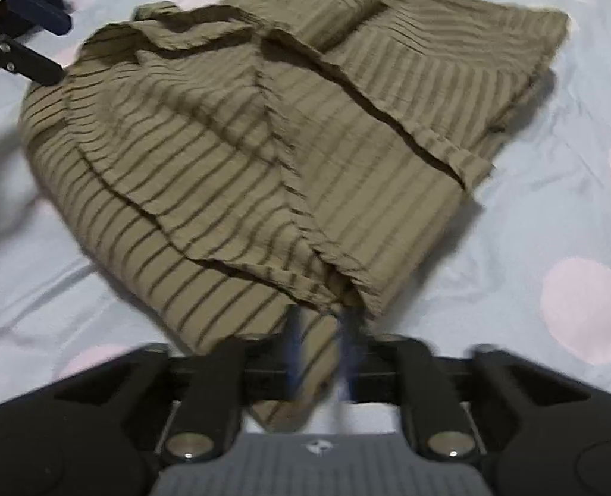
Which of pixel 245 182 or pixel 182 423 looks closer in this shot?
pixel 182 423

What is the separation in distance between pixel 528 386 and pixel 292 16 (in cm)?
34.6

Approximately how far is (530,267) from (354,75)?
18.5 cm

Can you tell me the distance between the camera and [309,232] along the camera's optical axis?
0.757ft

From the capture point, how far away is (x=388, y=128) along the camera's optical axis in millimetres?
265

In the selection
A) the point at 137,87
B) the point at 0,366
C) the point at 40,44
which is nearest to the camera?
the point at 0,366

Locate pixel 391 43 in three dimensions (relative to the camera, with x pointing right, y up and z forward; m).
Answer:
(0.070, 0.167, 0.334)

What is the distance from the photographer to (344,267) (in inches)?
8.42

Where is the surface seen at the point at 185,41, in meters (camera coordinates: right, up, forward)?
(-0.093, 0.155, 0.305)

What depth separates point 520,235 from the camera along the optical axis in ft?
0.870

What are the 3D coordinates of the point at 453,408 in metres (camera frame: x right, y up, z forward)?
(0.024, -0.027, 0.067)

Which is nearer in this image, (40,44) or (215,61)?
(215,61)

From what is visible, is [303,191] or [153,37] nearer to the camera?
[303,191]

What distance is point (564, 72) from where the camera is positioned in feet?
1.225

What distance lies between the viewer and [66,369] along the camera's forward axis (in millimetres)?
219

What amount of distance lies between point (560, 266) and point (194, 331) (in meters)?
0.220

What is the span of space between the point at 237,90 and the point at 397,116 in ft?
0.330

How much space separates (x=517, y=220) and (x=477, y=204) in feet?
0.097

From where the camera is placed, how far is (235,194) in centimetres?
24.3

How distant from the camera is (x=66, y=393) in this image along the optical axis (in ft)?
0.218

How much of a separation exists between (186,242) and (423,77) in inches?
8.54

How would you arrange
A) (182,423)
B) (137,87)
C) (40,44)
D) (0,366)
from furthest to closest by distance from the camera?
(40,44), (137,87), (0,366), (182,423)

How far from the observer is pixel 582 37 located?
0.425m
